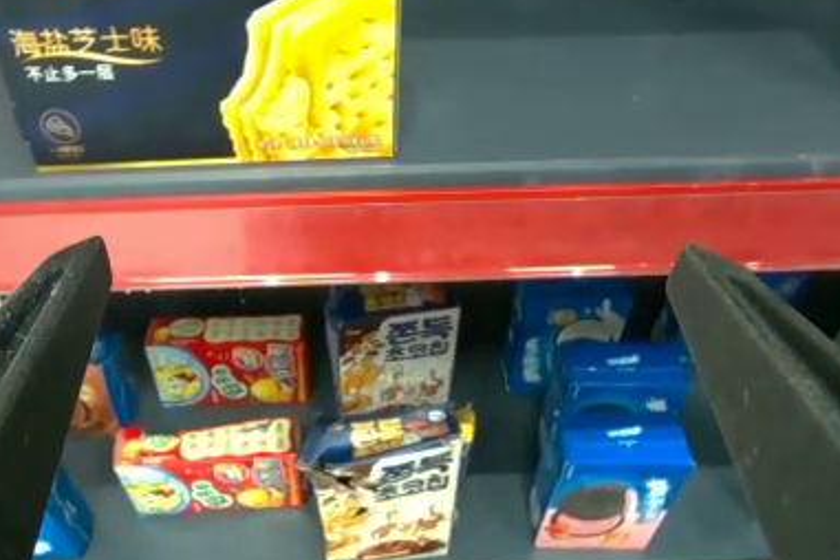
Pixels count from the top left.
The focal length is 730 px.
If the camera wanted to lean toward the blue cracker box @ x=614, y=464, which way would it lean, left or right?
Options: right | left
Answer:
right
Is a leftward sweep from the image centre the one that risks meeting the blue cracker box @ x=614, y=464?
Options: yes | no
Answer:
no
